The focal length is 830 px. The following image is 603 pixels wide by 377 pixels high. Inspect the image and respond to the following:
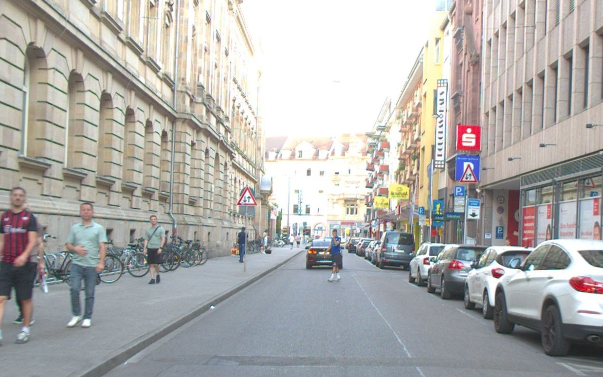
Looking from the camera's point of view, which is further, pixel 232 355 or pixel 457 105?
pixel 457 105

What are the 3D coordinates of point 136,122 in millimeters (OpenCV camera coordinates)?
(-6305, -2418, 32478)

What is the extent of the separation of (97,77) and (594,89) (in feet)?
50.9

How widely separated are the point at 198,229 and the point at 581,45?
22.6m

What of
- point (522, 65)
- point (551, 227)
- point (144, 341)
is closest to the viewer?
point (144, 341)

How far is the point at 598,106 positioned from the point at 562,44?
16.1ft

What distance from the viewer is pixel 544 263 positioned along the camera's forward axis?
40.8 feet

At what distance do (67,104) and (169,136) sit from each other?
13.9 meters

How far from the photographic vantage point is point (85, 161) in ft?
84.3

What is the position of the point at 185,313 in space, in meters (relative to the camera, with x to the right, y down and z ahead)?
(-2.20, 2.27, 15.80)

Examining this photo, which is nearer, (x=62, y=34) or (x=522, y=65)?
(x=62, y=34)

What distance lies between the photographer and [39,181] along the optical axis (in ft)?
71.5

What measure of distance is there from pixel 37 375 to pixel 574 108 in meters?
21.8

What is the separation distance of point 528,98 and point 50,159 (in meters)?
19.5

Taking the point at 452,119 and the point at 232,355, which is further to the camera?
the point at 452,119

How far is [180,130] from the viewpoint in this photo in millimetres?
39856

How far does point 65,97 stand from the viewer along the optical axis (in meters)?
23.8

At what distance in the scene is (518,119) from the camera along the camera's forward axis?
1386 inches

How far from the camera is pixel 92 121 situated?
26331mm

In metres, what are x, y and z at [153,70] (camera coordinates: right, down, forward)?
(-6.06, -4.61, 34.73)

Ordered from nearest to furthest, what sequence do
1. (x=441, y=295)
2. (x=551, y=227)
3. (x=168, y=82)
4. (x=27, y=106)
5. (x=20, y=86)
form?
(x=20, y=86), (x=27, y=106), (x=441, y=295), (x=551, y=227), (x=168, y=82)

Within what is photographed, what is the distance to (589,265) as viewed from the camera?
436 inches

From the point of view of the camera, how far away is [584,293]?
10807 mm
